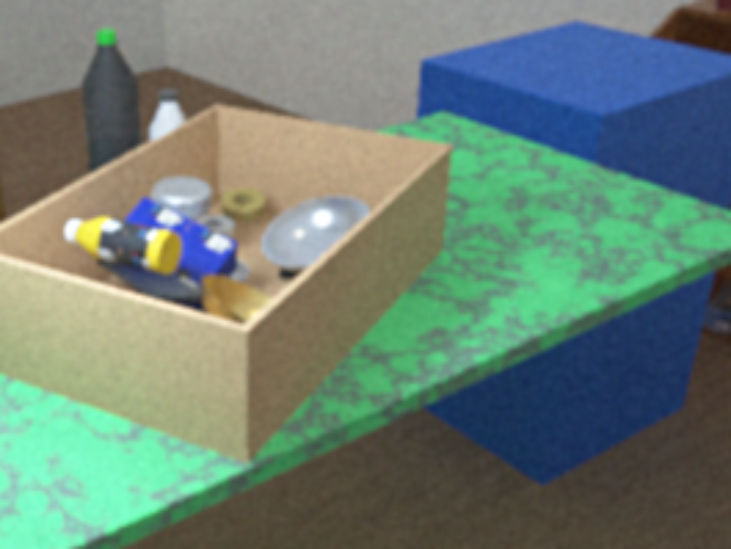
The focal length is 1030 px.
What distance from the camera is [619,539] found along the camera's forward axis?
7.912ft

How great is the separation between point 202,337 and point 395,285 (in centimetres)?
43.2

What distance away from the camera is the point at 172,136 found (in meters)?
1.559

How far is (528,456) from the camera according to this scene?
2.558m

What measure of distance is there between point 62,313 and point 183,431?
0.196 metres

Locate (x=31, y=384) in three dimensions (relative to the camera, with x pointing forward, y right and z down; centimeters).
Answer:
(123.4, -41.3, 13.7)

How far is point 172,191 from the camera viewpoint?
144.6cm

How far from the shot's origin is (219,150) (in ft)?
5.585

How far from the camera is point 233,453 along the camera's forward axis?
113.3 cm

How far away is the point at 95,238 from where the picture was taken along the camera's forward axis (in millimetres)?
1274

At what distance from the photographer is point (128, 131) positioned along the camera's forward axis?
157.8cm

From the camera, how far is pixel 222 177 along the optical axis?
1.723 meters

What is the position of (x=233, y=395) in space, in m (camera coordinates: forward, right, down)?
(1.097, -0.143, 0.129)

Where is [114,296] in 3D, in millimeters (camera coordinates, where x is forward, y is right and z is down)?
(1110, -276, 24)
